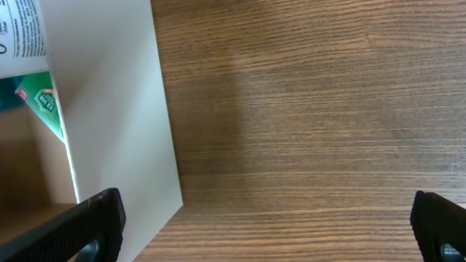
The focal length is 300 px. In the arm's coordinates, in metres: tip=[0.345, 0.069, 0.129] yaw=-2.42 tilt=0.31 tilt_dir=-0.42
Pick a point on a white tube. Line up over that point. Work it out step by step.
White tube: pixel (12, 45)
Going straight down, the gripper lands at: (300, 113)
Offset right in the image ≈ -0.134 m
Offset up in the image ≈ 0.050 m
Image right, in the arm's axes = (cos(yaw), sin(yaw)) = (cos(-2.42), sin(-2.42)) = (-0.751, -0.661)
Image up, in the arm's axes = (-sin(yaw), cos(yaw)) = (0.661, -0.751)
Move = offset right * image right + offset up * image up = -0.134 * (-0.751, -0.661) + 0.050 * (0.661, -0.751) = (0.134, 0.051) m
Target = tip + move = (0.345, 0.069) + (0.134, 0.051) = (0.479, 0.120) m
Distance to move = sqrt(0.134^2 + 0.051^2) = 0.143 m
Lined up to begin with (within 0.02 m)? 0.143 >= 0.02, so no
